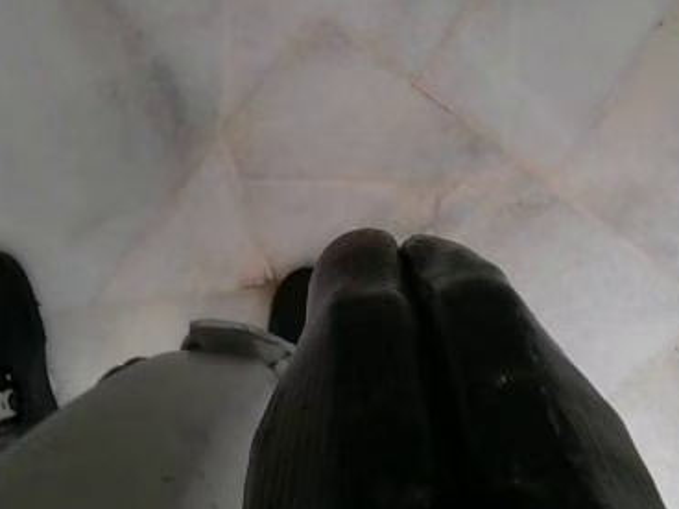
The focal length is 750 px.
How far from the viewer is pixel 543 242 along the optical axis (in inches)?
25.19

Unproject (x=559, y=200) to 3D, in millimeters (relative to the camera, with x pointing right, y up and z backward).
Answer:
(189, 47, -639)

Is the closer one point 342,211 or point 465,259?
point 465,259

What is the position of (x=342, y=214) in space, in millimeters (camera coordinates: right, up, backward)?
(3, 35, -654)

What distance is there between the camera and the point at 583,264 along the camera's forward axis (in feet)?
2.090

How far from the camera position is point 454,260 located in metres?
0.083

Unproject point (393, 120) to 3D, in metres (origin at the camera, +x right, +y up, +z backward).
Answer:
(0.049, 0.117, -0.651)

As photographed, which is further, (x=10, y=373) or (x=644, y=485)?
(x=10, y=373)

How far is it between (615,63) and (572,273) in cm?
18.5

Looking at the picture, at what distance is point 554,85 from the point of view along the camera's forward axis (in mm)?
639

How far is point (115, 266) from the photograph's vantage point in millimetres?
674

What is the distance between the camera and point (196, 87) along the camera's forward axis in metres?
0.667

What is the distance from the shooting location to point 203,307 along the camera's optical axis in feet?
2.185

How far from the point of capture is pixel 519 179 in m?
0.641

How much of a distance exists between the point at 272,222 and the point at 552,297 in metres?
0.250

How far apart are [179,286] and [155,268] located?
28mm

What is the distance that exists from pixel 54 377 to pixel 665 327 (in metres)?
0.539

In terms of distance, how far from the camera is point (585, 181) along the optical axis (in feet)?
2.090

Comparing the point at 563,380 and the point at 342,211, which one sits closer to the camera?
the point at 563,380
